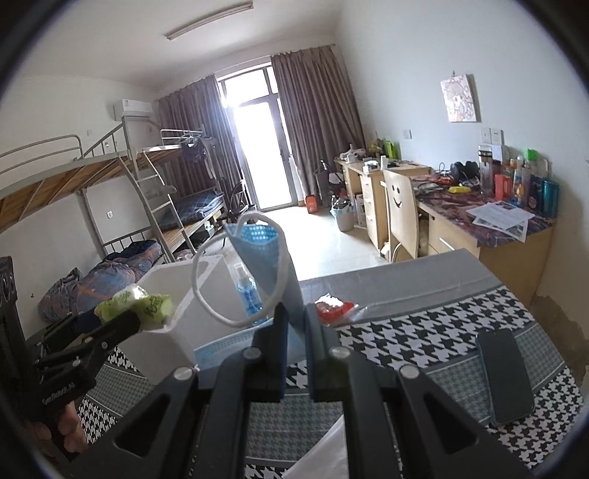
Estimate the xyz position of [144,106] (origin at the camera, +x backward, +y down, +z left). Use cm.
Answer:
(-252.4, -239.7, 249.7)

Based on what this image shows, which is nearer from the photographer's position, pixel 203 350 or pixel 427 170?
pixel 203 350

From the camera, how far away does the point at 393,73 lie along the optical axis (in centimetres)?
151.2

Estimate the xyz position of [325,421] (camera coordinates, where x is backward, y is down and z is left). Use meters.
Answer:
(-0.228, 0.219, -0.039)

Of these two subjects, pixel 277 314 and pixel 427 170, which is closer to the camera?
pixel 277 314

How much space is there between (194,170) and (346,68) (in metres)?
3.193

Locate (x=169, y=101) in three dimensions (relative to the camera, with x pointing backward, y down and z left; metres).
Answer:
(-2.993, -2.760, 2.309)

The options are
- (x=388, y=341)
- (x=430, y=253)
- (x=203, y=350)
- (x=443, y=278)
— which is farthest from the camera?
(x=430, y=253)

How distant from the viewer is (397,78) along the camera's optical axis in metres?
1.483

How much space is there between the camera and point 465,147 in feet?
3.317

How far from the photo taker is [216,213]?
3417mm

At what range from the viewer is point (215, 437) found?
39mm

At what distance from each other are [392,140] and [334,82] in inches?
67.65

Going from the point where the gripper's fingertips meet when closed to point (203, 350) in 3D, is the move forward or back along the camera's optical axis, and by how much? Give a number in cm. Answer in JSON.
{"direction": "forward", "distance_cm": 2.3}

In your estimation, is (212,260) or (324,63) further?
(324,63)

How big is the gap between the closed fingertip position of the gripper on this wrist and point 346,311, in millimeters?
280

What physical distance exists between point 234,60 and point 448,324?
4.336 m

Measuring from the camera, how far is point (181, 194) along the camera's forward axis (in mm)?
3748

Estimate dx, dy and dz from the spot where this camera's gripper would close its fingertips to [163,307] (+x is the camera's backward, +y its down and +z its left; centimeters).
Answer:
(-2.4, 0.8, 10.6)

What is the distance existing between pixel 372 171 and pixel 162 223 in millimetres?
2889

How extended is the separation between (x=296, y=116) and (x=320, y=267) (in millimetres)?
2585

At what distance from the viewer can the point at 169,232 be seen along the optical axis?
8.448ft

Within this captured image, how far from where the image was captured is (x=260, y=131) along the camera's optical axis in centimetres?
347.0

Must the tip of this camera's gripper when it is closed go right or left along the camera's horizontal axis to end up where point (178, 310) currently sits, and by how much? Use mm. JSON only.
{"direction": "left", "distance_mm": 142}

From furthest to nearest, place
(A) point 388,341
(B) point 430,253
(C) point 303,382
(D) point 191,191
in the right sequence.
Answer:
(D) point 191,191
(B) point 430,253
(A) point 388,341
(C) point 303,382

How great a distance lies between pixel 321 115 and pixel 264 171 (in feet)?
4.494

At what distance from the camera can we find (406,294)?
1.325ft
